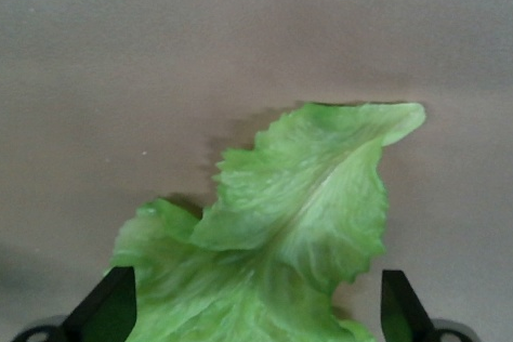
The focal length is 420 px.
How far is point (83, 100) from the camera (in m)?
0.149
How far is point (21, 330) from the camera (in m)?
0.201
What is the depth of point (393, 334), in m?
0.129
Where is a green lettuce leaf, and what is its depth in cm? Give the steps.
Location: (237, 281)
Edge pixels: (116, 244), (381, 244)
Size in pixels = 381 - 116 = 265 px
Actual size: about 9.5 cm
Depth = focal length * actual size / size in pixels = 420 * 9.5 / 265 = 15.1 cm
